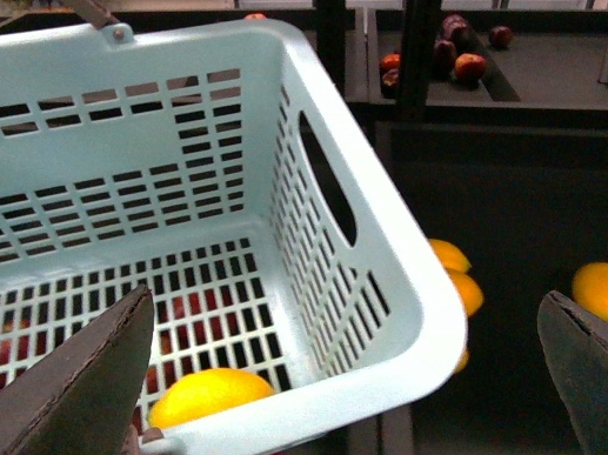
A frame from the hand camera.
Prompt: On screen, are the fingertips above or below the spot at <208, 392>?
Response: Above.

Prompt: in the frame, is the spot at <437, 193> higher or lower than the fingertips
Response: Higher.

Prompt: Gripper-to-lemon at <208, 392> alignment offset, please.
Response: Left by 6.8 cm, down by 17.2 cm.

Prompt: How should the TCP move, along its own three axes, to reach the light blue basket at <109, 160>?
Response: Left by 15.8 cm, down by 8.1 cm, forward by 24.5 cm.

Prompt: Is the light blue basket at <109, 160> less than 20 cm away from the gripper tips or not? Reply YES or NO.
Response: NO.

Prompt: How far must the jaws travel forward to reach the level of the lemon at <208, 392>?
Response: 11.0 cm.

